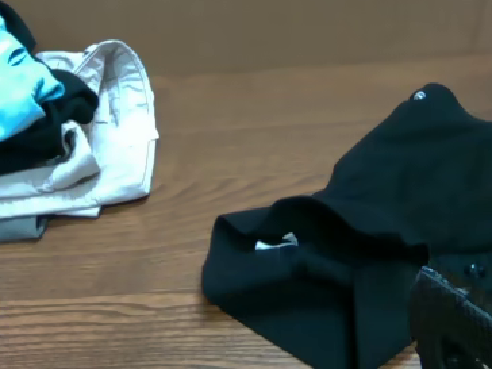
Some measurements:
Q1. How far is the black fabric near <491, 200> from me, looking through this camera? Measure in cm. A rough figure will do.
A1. 35 cm.

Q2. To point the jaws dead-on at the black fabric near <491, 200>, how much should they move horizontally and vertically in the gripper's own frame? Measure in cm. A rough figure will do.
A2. Right by 23 cm / down by 13 cm.

